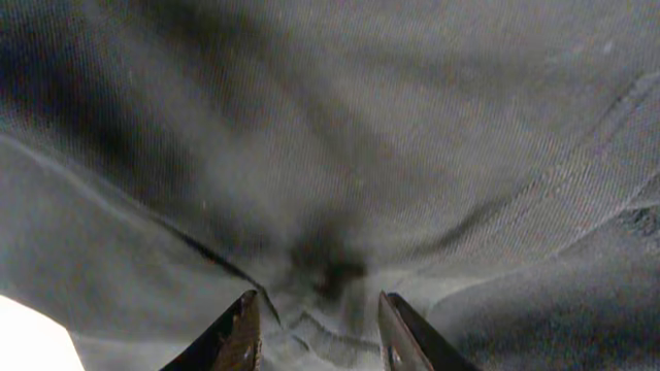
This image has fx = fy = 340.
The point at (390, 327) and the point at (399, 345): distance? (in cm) 0.7 cm
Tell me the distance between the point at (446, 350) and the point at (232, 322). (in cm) 4.3 cm
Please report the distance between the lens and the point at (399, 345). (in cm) 7.5 cm
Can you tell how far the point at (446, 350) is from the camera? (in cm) 6.1 cm
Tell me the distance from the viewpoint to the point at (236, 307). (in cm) 7.8 cm
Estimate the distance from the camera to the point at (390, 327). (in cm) 8.2 cm
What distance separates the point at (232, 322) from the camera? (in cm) 7.1 cm
